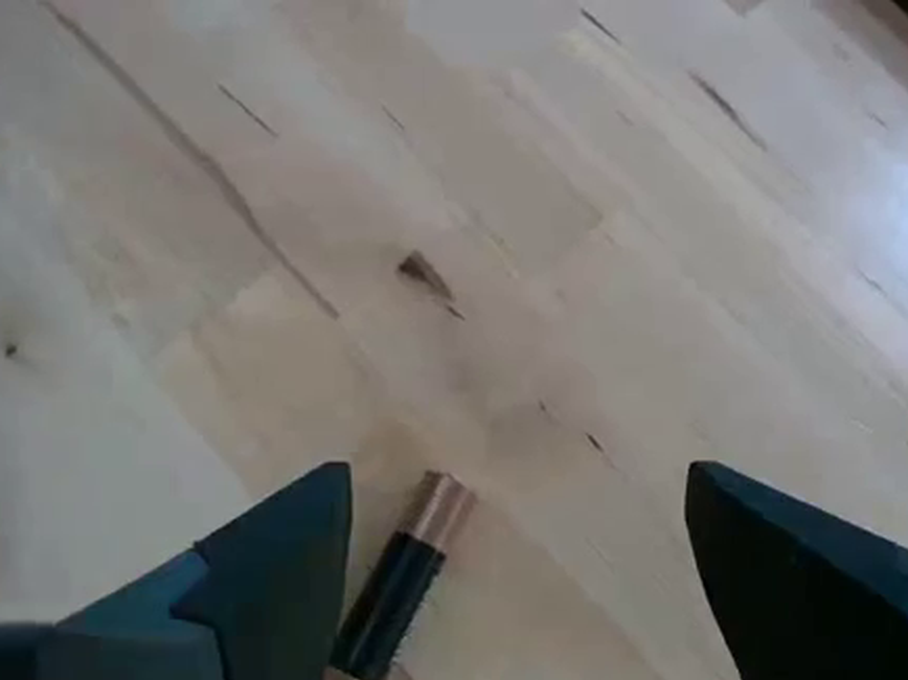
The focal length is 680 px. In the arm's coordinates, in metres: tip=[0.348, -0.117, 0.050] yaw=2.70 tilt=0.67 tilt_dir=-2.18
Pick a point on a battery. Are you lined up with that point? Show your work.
Battery: pixel (398, 576)
Spot straight below the gripper: (480, 528)
Error right in the picture ≈ -0.020 m
Error up in the picture ≈ -0.012 m
Picture right, in the arm's axes = (cos(yaw), sin(yaw)) = (cos(2.70), sin(2.70)) = (-0.904, 0.427)
Picture up, in the arm's axes = (-sin(yaw), cos(yaw)) = (-0.427, -0.904)
Move = error right * picture right + error up * picture up = -0.020 * (-0.904, 0.427) + (-0.012) * (-0.427, -0.904) = (0.023, 0.002) m
New position = tip + move = (0.348, -0.117) + (0.023, 0.002) = (0.371, -0.115) m
Distance to move = sqrt(0.023^2 + 0.002^2) = 0.023 m
Lined up (within 0.02 m)? 0.023 >= 0.02, so no
